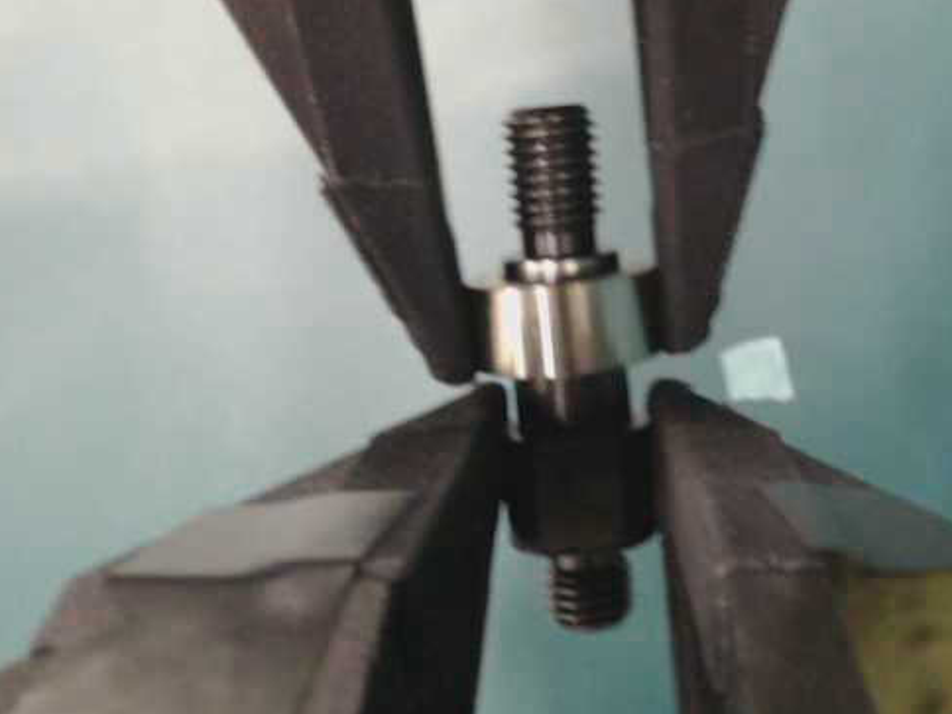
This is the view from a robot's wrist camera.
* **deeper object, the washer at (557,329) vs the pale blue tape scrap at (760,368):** pale blue tape scrap
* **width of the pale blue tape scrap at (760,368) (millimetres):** 13
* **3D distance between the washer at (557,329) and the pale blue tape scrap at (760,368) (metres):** 0.106
